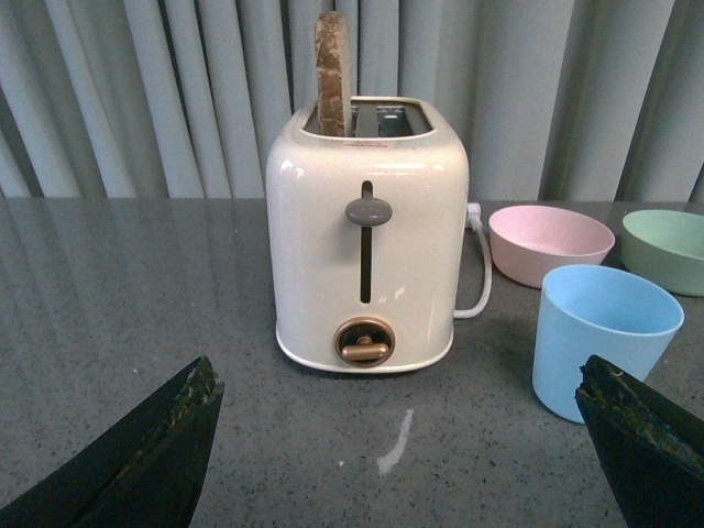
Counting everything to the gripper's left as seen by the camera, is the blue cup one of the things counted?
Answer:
No.
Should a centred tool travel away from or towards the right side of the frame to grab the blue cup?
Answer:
Towards.
